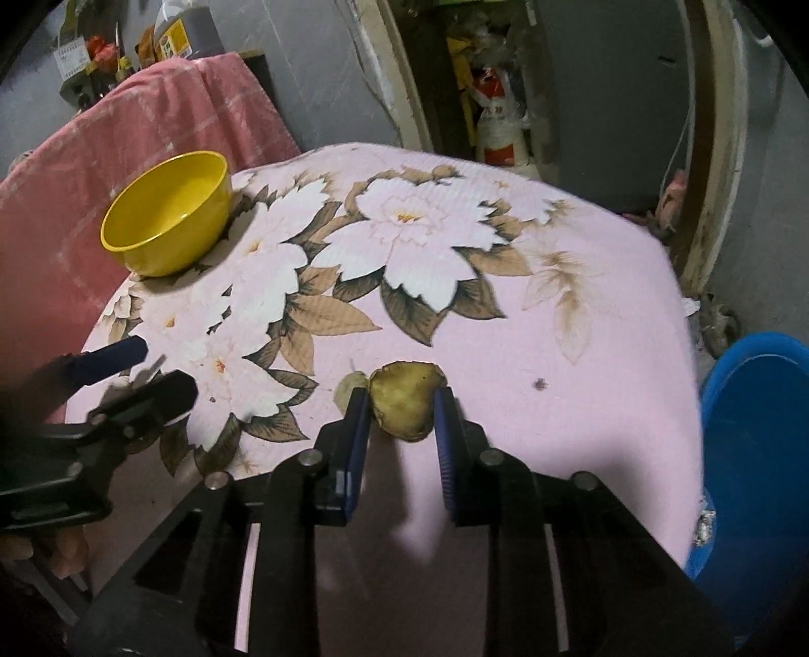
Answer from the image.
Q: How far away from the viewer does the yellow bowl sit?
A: 24.9 centimeters
